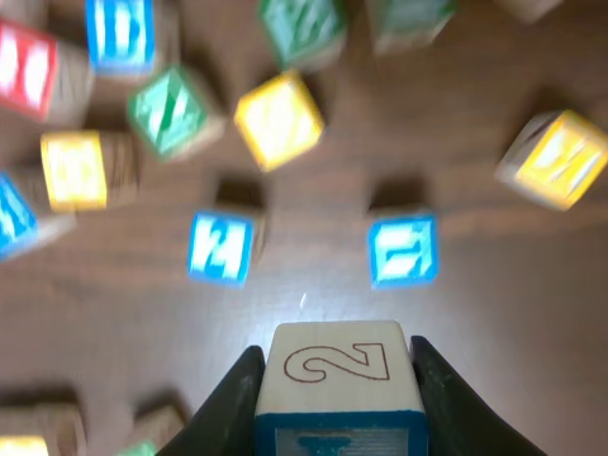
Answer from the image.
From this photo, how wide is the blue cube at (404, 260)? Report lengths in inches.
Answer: About 1.2 in across.
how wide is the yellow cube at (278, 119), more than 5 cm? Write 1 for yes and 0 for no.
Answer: 0
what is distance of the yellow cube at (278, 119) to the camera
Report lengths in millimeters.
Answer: 185 mm, roughly.
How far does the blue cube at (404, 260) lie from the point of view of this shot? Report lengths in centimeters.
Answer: Roughly 19.4 cm from the viewpoint.
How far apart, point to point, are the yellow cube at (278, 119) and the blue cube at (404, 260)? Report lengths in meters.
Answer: Looks like 0.087 m.
